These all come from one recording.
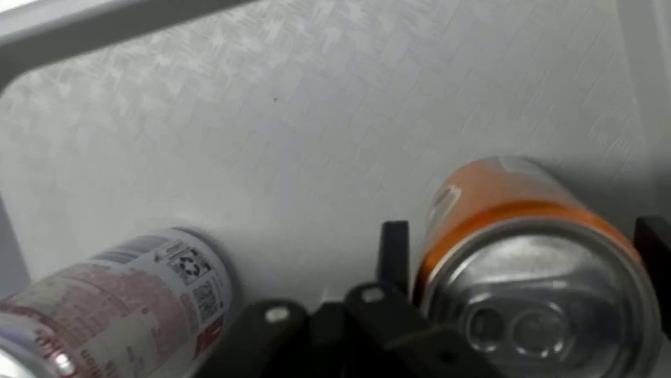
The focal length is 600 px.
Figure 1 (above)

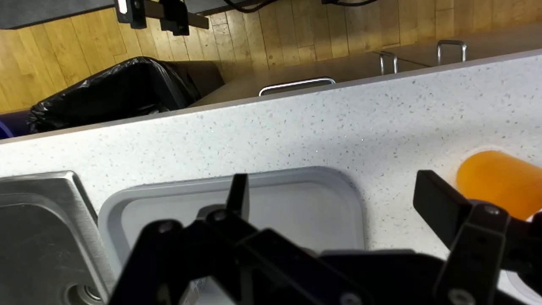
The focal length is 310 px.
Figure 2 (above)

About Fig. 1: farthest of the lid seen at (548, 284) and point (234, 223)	point (234, 223)
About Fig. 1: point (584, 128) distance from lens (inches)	9
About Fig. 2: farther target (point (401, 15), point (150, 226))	point (401, 15)
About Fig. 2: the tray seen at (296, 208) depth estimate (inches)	14
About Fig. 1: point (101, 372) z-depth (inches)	7
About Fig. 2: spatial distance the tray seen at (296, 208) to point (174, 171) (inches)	6
